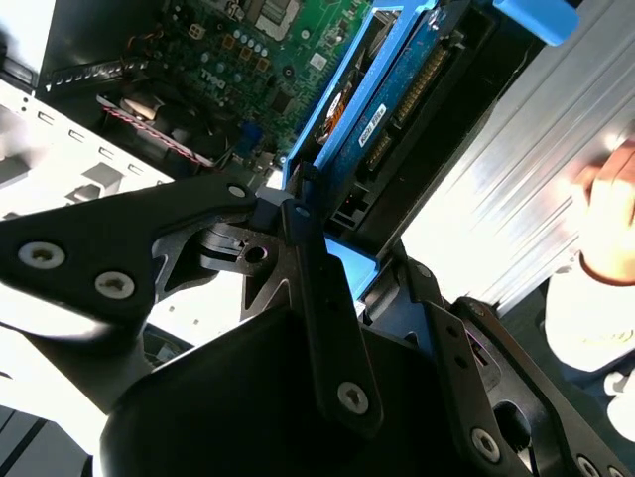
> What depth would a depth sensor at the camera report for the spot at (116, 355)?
Roughly 6.7 centimetres
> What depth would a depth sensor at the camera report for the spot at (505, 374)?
Roughly 10.2 centimetres
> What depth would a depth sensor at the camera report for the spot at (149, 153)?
Roughly 28.2 centimetres
